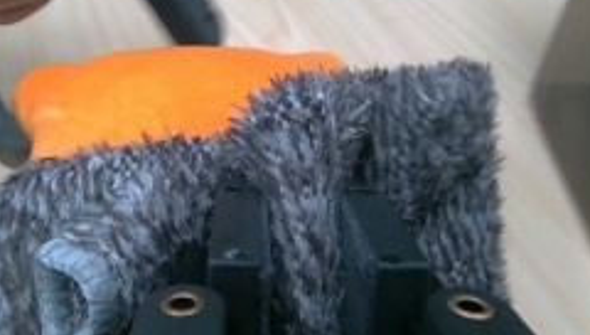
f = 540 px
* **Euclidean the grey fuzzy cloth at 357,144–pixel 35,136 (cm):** 9
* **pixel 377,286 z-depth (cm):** 7
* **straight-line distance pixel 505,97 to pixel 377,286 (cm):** 29
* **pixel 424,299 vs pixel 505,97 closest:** pixel 424,299
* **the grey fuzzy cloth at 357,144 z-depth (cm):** 9
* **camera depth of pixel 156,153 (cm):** 9
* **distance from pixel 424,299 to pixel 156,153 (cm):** 5
